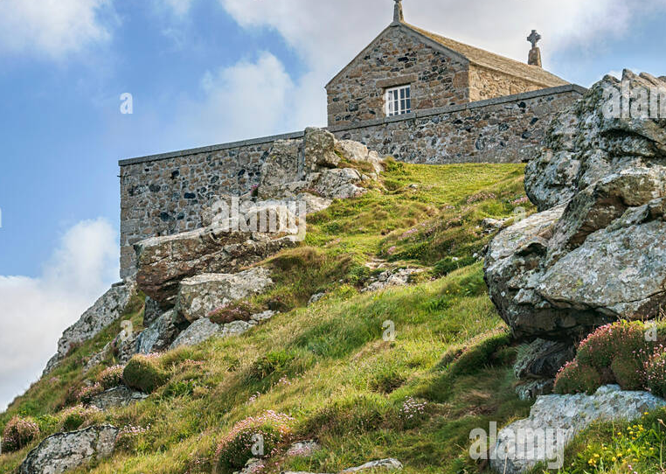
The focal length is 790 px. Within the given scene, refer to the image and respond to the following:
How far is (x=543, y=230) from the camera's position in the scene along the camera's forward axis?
13.7 m

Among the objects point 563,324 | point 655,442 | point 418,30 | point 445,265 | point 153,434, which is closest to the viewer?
point 655,442

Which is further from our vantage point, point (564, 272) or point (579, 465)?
point (564, 272)

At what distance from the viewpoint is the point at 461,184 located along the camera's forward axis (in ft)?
107

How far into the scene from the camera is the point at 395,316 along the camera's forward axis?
1699 centimetres

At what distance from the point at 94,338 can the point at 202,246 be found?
6.82 meters

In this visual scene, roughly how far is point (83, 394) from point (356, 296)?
7.25m

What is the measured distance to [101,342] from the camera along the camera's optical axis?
27.1m

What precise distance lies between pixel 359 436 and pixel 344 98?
117 feet

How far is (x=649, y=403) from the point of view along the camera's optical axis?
28.5ft

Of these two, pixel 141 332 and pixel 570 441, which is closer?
pixel 570 441

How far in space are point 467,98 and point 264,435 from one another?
3255 cm

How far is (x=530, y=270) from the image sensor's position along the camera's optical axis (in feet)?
41.2

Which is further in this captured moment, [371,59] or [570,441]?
[371,59]

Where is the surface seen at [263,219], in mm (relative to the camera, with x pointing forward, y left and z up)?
(26657, 2368, 575)

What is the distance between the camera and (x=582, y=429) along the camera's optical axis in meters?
8.70

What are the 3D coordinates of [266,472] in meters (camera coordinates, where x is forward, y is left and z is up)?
(11.12, 0.95, -3.36)

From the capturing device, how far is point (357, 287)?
2139 cm

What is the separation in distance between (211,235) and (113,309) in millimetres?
7017

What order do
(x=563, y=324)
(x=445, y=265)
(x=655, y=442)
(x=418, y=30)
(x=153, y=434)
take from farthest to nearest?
(x=418, y=30)
(x=445, y=265)
(x=153, y=434)
(x=563, y=324)
(x=655, y=442)

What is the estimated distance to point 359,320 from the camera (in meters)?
17.2

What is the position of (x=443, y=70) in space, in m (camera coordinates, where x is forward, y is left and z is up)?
(43.04, -5.82, 8.86)

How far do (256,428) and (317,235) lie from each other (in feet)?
49.7
